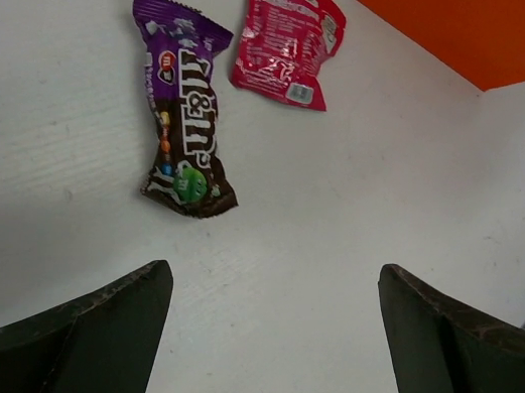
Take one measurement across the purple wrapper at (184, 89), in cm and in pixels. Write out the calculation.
Physical size ≈ 12.7 cm
Edge pixels: (182, 4), (187, 214)
Size in pixels = √((187 − 182)² + (214 − 4)²) = 210 px
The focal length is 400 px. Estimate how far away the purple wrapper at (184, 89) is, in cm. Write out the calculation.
Distance = focal length × physical size ÷ size in pixels = 400 × 12.7 ÷ 210 = 24.2 cm
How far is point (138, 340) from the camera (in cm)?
11.9
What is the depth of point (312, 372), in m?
0.331
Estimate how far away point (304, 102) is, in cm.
30.1
